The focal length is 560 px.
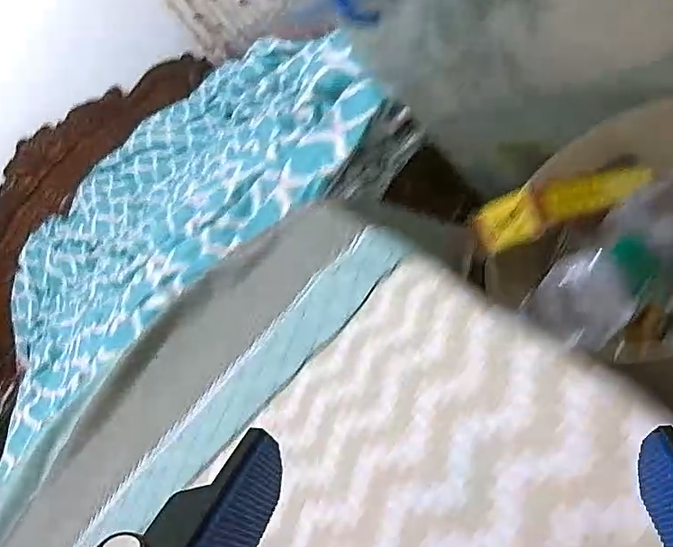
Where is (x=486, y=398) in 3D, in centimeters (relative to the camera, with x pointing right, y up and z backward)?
(6.3, -5.3, -22.6)

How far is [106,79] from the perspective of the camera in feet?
7.527

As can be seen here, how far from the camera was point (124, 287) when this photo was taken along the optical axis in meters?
1.170

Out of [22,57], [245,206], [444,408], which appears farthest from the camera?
[22,57]

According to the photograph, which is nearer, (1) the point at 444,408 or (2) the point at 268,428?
(1) the point at 444,408

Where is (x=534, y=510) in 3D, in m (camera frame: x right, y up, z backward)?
(0.067, -0.084, -0.174)

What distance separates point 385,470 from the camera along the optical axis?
0.791 ft

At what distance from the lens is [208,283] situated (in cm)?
60.4

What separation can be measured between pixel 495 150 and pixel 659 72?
0.225m

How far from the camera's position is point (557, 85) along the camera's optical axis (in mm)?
393

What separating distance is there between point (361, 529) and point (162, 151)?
6.772 feet

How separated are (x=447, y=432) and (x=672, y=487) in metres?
0.151

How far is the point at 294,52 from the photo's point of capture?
1475mm

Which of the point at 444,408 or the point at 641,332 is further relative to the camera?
the point at 444,408

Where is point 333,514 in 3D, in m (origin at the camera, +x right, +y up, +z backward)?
(-0.005, -0.111, -0.243)

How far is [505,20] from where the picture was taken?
375mm

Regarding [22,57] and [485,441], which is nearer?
[485,441]

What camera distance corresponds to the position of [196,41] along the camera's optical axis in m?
2.432

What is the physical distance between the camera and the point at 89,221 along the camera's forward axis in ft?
6.583

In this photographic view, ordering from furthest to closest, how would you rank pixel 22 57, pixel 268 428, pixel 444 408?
pixel 22 57 → pixel 268 428 → pixel 444 408

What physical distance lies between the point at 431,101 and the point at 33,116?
2259mm

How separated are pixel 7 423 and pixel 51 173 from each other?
104.6 centimetres

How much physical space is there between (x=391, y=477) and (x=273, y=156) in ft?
2.367
